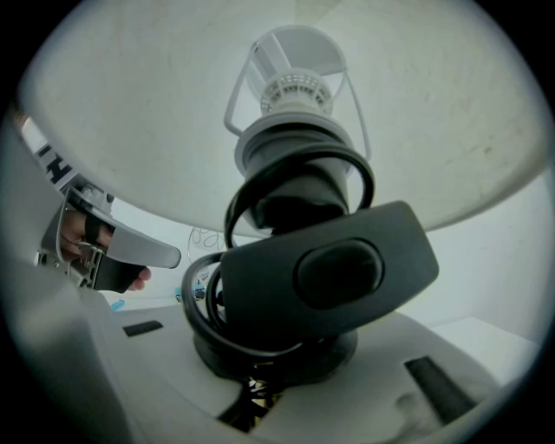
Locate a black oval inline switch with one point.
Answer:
(334,271)

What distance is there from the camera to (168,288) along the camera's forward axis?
1.241ft

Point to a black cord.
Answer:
[192,313]
